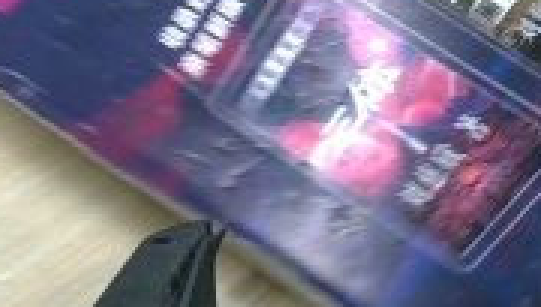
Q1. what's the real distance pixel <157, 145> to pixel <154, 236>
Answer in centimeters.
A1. 4 centimeters

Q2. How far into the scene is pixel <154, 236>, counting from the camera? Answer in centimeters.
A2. 9 centimeters

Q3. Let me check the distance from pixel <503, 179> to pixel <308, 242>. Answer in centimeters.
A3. 4 centimeters

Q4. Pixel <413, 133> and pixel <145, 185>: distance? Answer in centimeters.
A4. 5 centimeters

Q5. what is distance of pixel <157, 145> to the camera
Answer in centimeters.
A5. 13 centimeters

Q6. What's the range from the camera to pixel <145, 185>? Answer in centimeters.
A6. 12 centimeters

